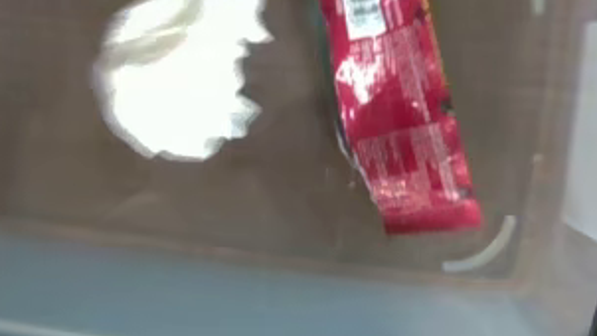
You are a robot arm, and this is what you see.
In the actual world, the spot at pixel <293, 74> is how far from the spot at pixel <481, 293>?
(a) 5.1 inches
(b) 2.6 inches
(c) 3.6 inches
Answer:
a
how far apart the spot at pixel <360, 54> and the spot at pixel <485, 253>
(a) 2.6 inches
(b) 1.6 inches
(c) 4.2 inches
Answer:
c
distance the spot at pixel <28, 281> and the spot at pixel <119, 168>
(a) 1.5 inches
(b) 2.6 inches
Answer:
b
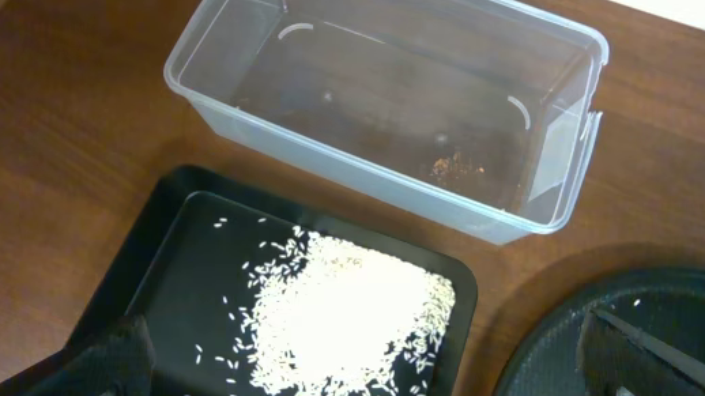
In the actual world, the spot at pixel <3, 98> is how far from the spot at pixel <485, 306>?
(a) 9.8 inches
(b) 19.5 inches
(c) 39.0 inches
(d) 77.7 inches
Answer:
b
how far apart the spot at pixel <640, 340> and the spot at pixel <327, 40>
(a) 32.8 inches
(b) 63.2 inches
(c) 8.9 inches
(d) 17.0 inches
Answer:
d
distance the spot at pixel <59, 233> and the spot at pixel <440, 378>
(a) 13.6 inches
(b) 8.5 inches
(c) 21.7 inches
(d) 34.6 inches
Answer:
a
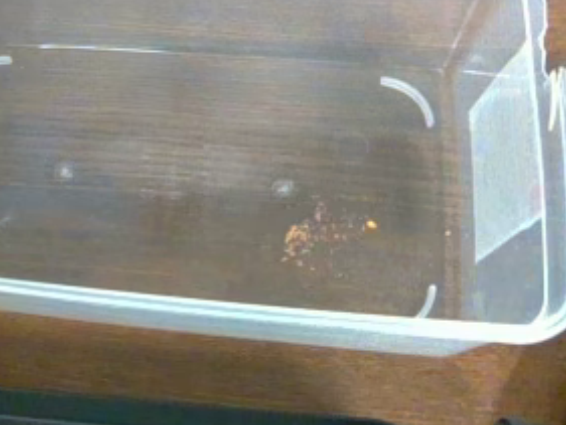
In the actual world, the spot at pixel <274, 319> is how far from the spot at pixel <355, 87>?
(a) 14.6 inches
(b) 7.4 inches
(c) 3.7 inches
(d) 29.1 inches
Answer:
b
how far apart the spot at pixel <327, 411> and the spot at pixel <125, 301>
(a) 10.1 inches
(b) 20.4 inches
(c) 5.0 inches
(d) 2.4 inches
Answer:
c
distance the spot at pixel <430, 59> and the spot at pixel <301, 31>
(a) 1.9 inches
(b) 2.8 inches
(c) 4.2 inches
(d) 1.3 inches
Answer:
b
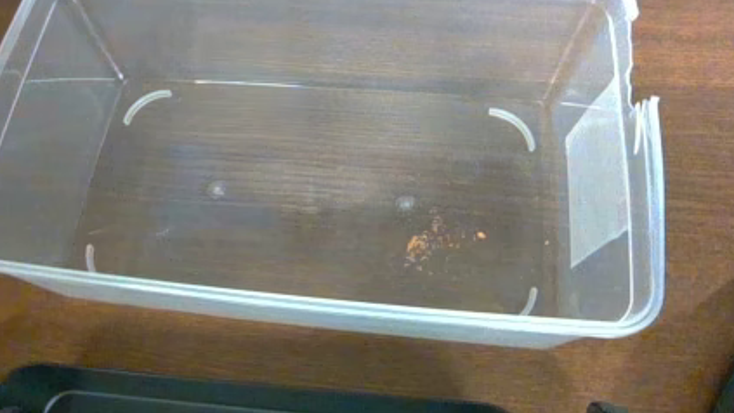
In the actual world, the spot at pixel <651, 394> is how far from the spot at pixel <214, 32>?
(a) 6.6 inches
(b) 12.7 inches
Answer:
b
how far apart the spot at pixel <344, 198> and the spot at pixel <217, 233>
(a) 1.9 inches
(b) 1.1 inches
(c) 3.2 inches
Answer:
c
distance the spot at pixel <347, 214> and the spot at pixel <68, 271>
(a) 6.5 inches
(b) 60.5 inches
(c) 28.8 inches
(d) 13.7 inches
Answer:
a
